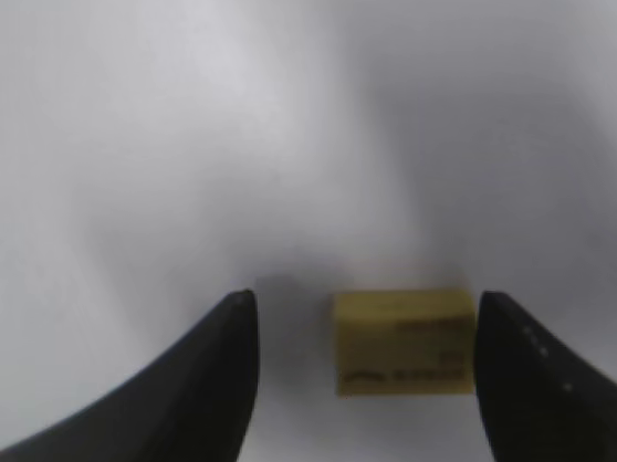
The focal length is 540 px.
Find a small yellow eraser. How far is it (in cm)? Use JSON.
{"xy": [400, 342], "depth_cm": 12.4}
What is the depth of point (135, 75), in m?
0.118
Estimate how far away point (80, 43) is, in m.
0.116
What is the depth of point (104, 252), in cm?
12.9
